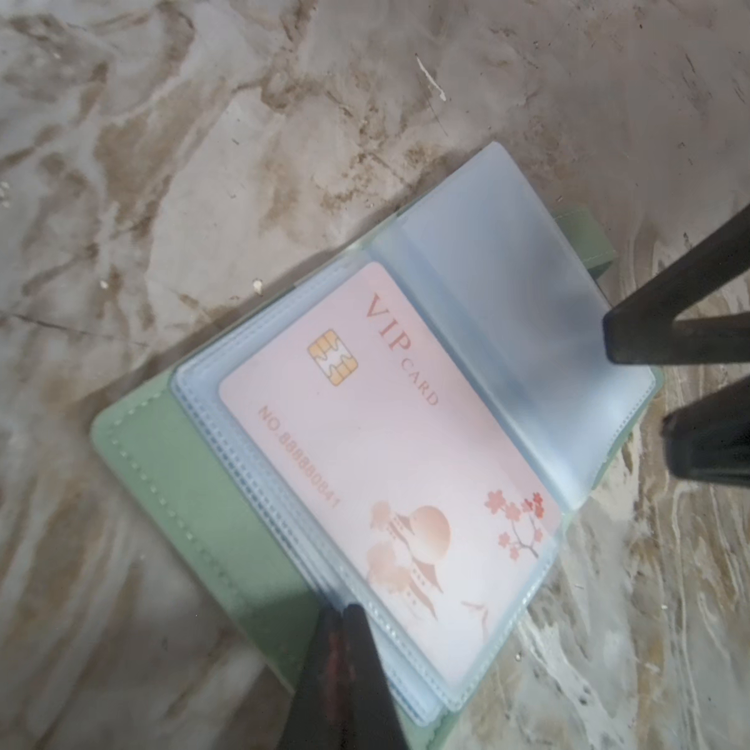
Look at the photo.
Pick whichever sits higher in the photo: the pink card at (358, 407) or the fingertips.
The pink card at (358, 407)
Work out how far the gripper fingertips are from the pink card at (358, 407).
About 49 millimeters
